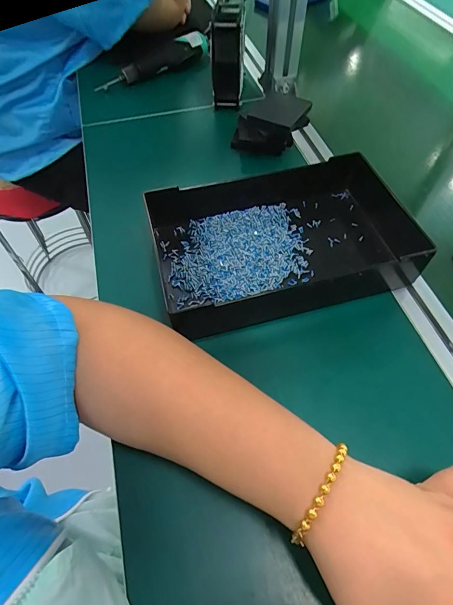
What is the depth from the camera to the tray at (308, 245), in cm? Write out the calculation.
Edge pixels: (160, 286), (426, 234)
Actual size parallel to the image plane ≈ 28.8 cm
Size in the image = √((426 − 160)² + (286 − 234)²) = 271 px
Focal length ≈ 370 px
Distance = focal length × actual size / size in the image = 370 × 28.8 / 271 = 39.3 cm
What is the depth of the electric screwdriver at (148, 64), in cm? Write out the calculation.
Edge pixels: (97, 92), (203, 33)
Actual size parallel to the image plane ≈ 21.8 cm
Size in the image = √((203 − 97)² + (92 − 33)²) = 121 px
Distance = focal length × actual size / size in the image = 370 × 21.8 / 121 = 66.7 cm
